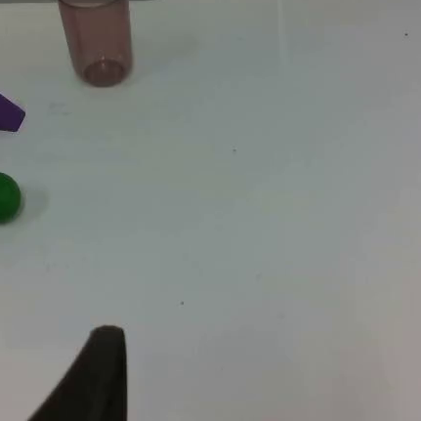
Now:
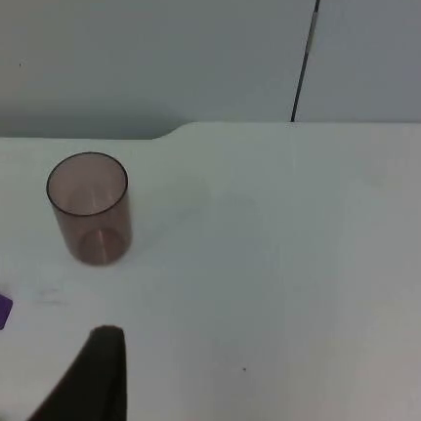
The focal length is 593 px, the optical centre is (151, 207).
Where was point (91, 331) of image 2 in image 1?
[96, 130]
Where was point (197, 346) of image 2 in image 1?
[192, 137]
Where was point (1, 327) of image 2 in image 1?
[15, 130]
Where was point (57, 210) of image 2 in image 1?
[62, 6]
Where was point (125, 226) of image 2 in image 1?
[126, 38]
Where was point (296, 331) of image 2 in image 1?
[281, 124]
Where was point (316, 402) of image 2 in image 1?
[298, 169]
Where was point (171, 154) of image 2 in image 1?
[168, 12]
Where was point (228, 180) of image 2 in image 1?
[220, 27]
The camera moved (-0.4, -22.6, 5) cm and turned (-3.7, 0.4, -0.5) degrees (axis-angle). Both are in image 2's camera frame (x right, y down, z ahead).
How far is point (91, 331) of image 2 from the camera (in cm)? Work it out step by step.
In image 1: (96, 130)
Lens distortion: small
Corrected for the turn = (96, 130) rotated by (3.7, -0.4, 0.5) degrees = (92, 90)
Parallax in y = 90 - 331 = -241 px
Pixels from centre = 90 - 207 = -117 px
Depth = (focal length * move down - pixels from centre * move ahead) / parallax = (593 * (-22.6) - (-117) * 5) / (-241) = (-13401.8 - (-585)) / (-241) = -12816.8 / (-241) = 53.2 cm
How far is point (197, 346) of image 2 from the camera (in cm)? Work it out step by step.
In image 1: (192, 137)
Lens distortion: small
Corrected for the turn = (192, 137) rotated by (3.7, -0.4, 0.5) degrees = (189, 98)
Parallax in y = 98 - 346 = -248 px
Pixels from centre = 98 - 207 = -109 px
Depth = (focal length * move down - pixels from centre * move ahead) / parallax = (593 * (-22.6) - (-109) * 5) / (-248) = (-13401.8 - (-545)) / (-248) = -12856.8 / (-248) = 51.8 cm
